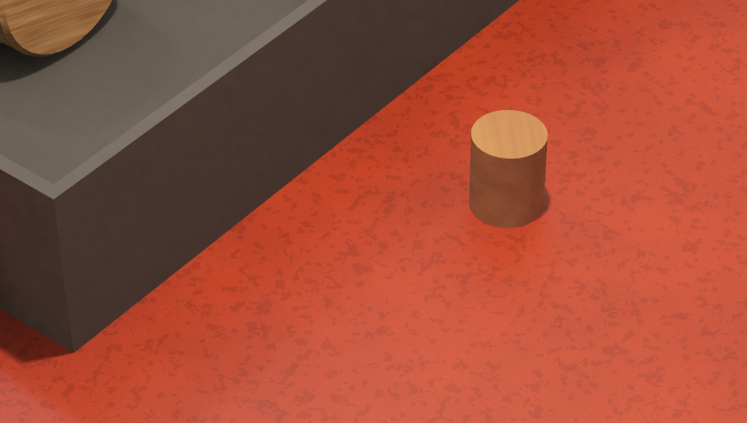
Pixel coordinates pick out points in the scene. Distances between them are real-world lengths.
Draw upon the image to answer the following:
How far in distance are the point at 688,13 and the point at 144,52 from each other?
0.779ft

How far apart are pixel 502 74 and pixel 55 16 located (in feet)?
0.620

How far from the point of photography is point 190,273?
2.827 feet

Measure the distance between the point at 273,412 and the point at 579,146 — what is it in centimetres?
19.0

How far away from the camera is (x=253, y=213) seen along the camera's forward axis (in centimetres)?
88.8

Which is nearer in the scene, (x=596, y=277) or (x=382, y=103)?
(x=596, y=277)

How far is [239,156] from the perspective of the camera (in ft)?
2.834

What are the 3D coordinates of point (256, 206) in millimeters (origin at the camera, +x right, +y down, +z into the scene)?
(-46, -2, 890)

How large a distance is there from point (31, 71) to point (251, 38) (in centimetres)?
9.5

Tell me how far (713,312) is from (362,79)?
175mm

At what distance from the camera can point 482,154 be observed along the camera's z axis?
33.92 inches

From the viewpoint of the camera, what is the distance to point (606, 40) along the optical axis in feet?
3.187

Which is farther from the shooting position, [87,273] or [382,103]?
[382,103]

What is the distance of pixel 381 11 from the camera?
90.4cm

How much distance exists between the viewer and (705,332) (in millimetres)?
836

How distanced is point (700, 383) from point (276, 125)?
0.632 feet

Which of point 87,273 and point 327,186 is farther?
point 327,186

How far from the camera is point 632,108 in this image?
3.070 feet

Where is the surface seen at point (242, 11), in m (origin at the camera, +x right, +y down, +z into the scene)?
(-0.057, -0.087, 0.983)

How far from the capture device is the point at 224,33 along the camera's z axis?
971mm

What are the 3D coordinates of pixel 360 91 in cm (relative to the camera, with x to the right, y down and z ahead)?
(-0.5, -4.9, 91.7)
